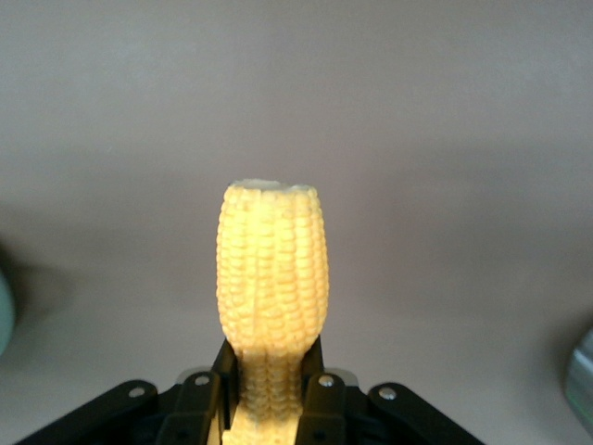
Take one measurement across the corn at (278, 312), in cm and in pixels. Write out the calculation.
Real size ~ 4.1 cm
Edge pixels: (219, 312), (326, 312)
Size in the image = 326 - 219 = 107 px
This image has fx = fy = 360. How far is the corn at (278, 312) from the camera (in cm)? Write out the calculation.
Depth = focal length * real size / size in the image = 360 * 4.1 / 107 = 13.8 cm
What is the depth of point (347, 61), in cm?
34.4
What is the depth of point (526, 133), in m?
0.354
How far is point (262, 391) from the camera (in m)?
0.133
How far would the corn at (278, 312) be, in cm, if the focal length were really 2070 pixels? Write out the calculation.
Depth = focal length * real size / size in the image = 2070 * 4.1 / 107 = 79.3 cm
